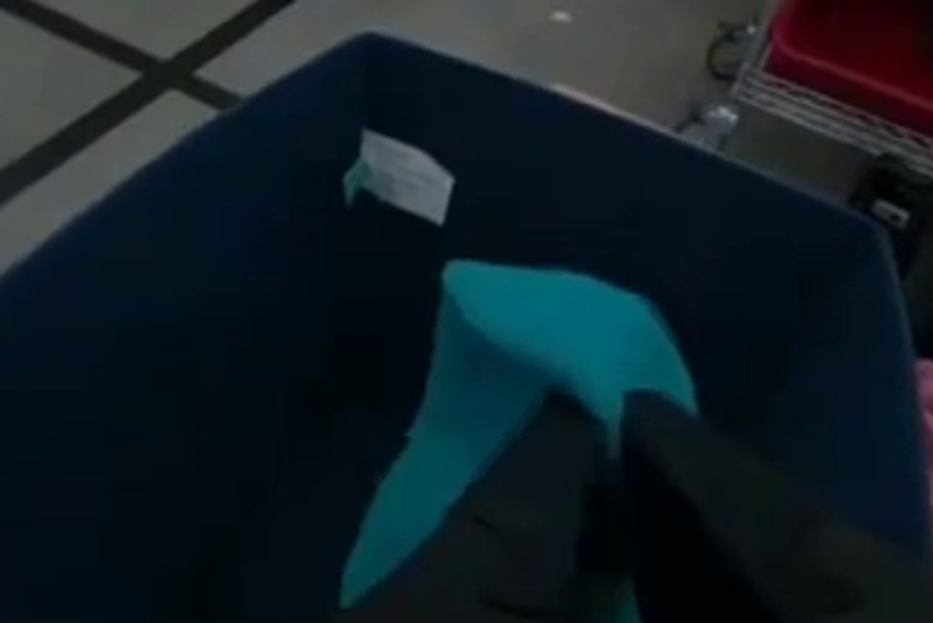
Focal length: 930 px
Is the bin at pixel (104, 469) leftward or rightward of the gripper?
Left, no doubt.

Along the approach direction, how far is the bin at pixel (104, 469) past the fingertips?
7.8in from the fingertips.

